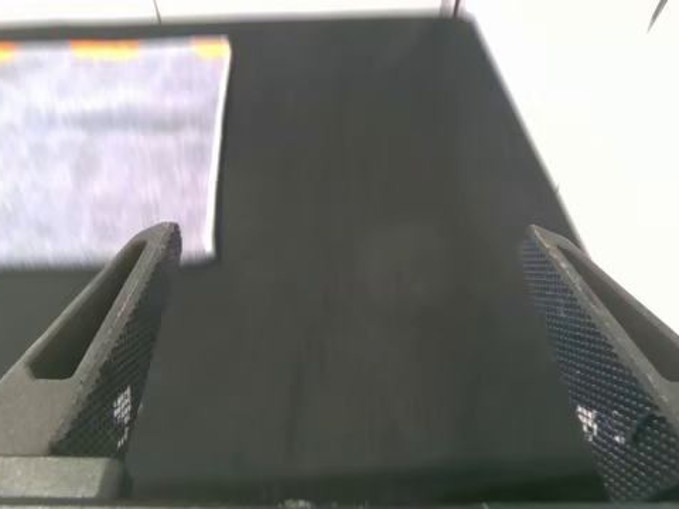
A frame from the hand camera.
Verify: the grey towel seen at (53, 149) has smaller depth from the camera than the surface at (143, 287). no
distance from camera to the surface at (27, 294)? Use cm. Estimated at 35.5 centimeters.
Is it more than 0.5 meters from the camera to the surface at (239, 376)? no
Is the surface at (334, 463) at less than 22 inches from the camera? yes
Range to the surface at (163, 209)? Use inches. Somewhere near 16.1 inches.
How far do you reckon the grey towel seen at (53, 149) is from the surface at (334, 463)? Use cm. The distance is about 40.6 centimeters.
